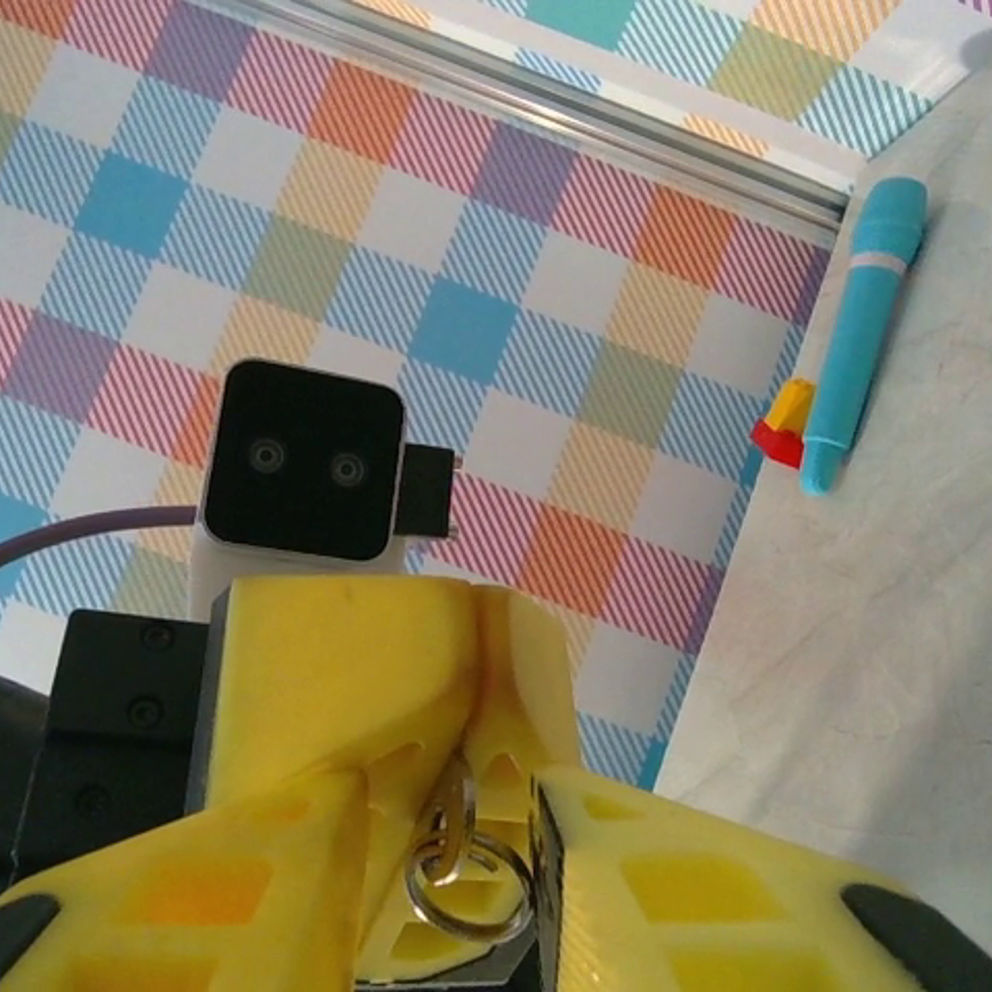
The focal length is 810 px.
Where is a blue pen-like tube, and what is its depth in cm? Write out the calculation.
Pixel: (887, 232)
Opposite edges: (802, 488), (906, 179)
Apparent span = √((906 - 802)² + (488 - 179)²) = 326 px
True span ≈ 23.4 cm
Depth = focal length · true span / apparent span = 810 · 23.4 / 326 = 58.1 cm
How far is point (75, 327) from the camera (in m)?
0.775
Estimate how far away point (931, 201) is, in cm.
58.9
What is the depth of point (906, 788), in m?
0.397
